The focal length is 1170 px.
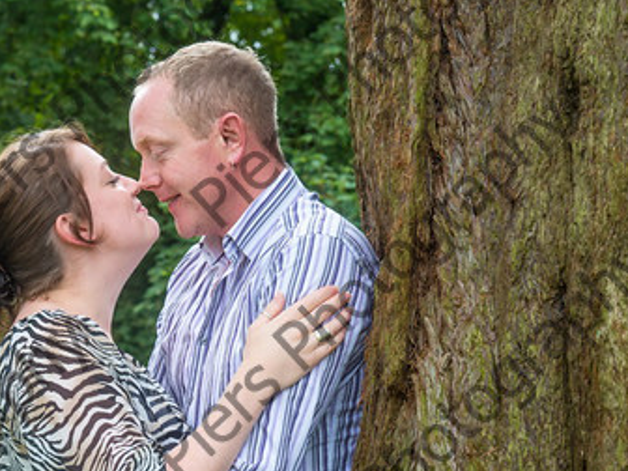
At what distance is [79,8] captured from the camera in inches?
455

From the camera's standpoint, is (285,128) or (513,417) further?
(285,128)

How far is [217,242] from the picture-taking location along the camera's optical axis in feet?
9.89

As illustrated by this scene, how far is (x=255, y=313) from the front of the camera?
2730mm

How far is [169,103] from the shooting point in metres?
2.93

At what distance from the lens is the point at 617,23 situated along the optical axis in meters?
2.32

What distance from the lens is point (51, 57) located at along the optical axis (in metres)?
12.4

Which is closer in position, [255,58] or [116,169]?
[255,58]

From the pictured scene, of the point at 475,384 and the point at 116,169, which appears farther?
the point at 116,169

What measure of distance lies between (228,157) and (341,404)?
2.23ft

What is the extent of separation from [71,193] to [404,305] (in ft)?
2.98

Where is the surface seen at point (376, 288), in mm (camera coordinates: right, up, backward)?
(138, -118, -2600)

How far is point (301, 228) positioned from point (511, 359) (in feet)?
1.94

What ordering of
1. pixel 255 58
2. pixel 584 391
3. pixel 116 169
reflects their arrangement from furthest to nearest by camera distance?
pixel 116 169
pixel 255 58
pixel 584 391

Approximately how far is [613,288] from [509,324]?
0.74 ft

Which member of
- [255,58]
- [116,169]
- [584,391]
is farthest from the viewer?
[116,169]

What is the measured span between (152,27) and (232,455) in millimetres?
10545

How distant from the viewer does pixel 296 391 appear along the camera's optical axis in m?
2.51

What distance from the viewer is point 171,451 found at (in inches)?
100

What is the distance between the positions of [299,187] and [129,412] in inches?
29.1

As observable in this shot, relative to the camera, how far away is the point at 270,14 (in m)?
13.6

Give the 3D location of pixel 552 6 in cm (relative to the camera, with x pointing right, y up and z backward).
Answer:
(48, 46, -243)

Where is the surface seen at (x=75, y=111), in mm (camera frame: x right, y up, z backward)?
(-2543, 1326, -12482)
